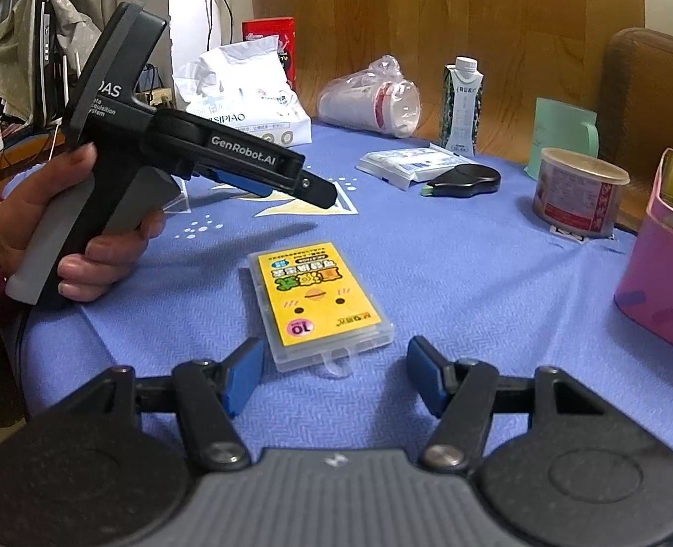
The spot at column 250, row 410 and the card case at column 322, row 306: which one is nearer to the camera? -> spot at column 250, row 410
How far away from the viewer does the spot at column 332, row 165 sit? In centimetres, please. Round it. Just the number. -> 39
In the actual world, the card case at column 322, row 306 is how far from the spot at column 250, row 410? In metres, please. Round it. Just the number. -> 0.06
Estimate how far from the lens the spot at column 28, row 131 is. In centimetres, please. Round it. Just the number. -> 61
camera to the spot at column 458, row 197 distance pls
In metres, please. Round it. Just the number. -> 0.31
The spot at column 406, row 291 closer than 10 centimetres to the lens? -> Nope.
